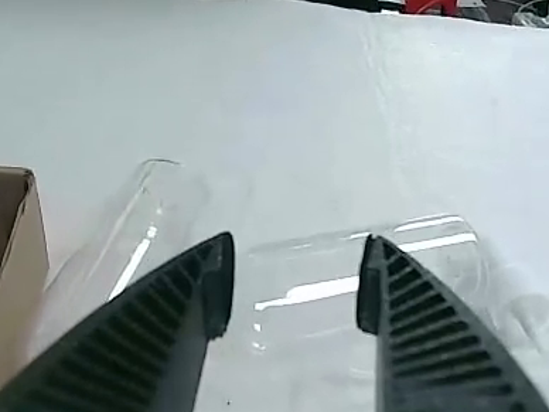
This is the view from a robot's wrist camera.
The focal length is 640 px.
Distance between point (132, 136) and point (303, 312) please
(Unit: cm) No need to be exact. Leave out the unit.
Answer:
14
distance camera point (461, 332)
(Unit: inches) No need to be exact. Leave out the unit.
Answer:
4
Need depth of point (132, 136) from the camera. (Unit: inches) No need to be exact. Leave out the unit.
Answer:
13
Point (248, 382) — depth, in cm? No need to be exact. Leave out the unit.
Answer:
25
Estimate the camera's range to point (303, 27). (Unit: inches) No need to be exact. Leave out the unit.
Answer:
17
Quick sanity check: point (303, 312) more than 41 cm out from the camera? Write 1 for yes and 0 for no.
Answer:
0
